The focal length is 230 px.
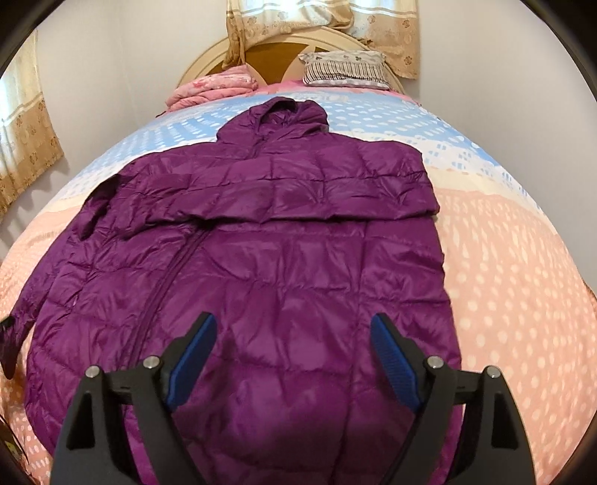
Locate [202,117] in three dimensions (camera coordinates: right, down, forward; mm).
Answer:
(-337, -522, 710)

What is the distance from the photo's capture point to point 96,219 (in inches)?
9.59

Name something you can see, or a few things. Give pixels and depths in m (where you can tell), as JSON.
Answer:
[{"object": "bed", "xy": [522, 283]}, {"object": "folded pink blanket", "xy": [212, 86], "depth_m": 1.057}, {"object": "purple hooded puffer jacket", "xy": [283, 238], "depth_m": 0.183}, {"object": "striped pillow", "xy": [343, 69], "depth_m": 1.076}]

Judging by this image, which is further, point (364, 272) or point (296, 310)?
point (364, 272)

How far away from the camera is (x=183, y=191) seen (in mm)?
266

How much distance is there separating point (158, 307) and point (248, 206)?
12.7 centimetres

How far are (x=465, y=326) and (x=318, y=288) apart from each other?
11.4 cm

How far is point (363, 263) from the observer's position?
0.163 m

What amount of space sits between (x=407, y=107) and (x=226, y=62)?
1.421 meters

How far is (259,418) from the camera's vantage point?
3.69 inches

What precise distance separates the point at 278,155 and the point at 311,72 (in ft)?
4.295

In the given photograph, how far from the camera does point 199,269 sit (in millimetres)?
165

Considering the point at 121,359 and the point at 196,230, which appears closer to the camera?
the point at 121,359

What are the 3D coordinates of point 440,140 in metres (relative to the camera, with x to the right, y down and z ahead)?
(0.356, -0.273, 0.411)

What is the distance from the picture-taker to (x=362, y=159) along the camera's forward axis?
0.881ft

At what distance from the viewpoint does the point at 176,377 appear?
0.206ft

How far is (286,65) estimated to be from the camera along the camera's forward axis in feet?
4.127
